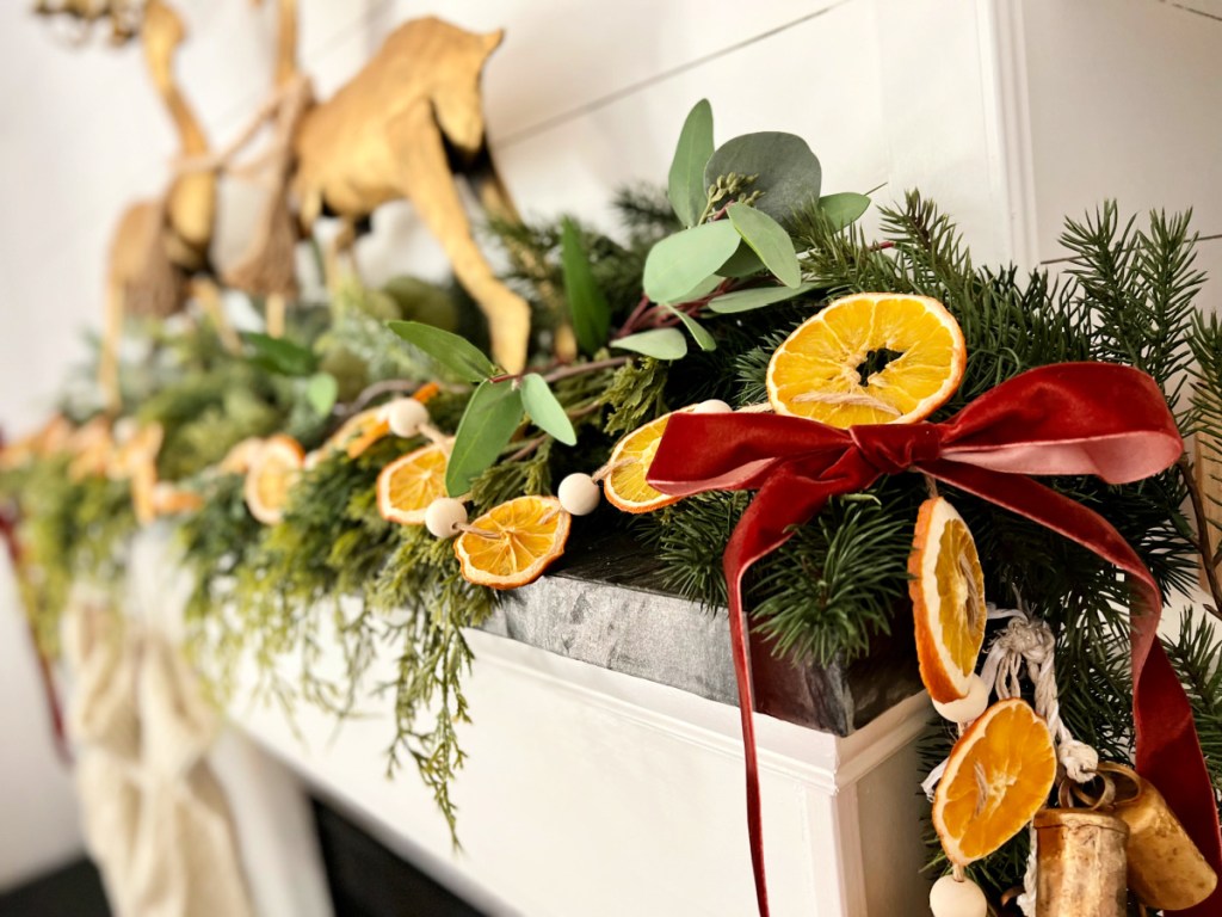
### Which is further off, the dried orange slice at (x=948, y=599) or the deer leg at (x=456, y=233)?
The deer leg

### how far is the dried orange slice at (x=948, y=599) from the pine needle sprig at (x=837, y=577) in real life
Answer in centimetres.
~4.0 centimetres

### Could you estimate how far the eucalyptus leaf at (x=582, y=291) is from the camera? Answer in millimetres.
~596 millimetres

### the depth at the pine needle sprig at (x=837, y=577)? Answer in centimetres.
~39.1 centimetres

